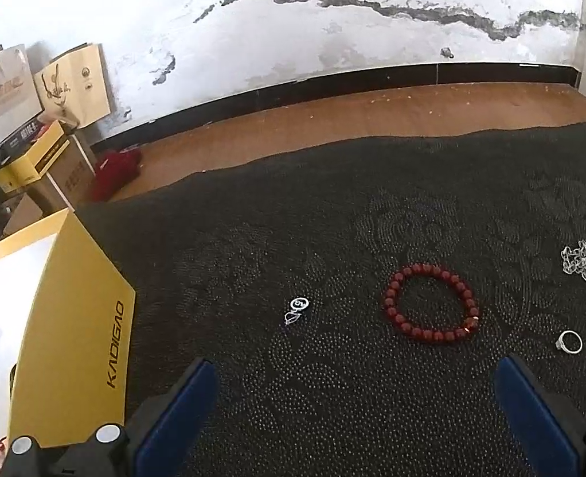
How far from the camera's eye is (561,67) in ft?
4.012

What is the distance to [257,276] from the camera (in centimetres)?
28.1

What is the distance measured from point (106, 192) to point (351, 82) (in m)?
1.121

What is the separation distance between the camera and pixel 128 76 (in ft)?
4.321

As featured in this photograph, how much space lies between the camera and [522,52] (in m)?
1.220

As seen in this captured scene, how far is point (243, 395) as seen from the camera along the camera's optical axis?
0.708 ft

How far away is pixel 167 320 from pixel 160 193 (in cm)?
18.9

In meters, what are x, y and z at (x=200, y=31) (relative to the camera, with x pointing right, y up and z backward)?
(-0.404, 0.832, -1.217)

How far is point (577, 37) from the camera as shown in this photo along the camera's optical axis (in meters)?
1.091

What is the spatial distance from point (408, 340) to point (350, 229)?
11.1 cm

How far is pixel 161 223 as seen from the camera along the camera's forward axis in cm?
36.1

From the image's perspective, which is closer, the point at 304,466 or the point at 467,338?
the point at 304,466

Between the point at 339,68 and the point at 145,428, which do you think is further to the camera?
the point at 339,68

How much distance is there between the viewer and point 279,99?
145.1cm

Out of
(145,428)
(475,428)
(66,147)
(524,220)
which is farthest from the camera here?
(66,147)

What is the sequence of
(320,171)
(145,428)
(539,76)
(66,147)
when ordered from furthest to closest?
1. (539,76)
2. (66,147)
3. (320,171)
4. (145,428)

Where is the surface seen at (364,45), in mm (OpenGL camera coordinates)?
(267, 808, -1287)

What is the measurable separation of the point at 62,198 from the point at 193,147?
0.587m

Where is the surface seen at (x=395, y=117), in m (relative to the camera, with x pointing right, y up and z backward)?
(0.376, 0.468, -1.248)

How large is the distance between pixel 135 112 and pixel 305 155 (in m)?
1.396

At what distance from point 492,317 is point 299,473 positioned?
164mm

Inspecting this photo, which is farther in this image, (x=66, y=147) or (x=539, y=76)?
(x=539, y=76)

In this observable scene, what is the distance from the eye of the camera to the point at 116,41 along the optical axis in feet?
3.901
